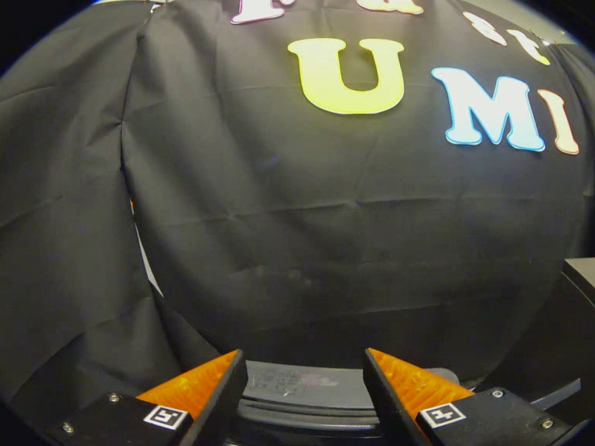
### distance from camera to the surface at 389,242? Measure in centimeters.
Somewhere near 66 centimeters.

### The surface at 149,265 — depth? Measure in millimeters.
Looks like 606 millimeters.

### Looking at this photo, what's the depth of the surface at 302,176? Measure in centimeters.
I'd say 64 centimeters.

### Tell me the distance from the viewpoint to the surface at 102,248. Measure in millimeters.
I'd estimate 460 millimeters.

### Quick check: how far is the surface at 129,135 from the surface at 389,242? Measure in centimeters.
The distance is about 77 centimeters.

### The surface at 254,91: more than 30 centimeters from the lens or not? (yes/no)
Yes

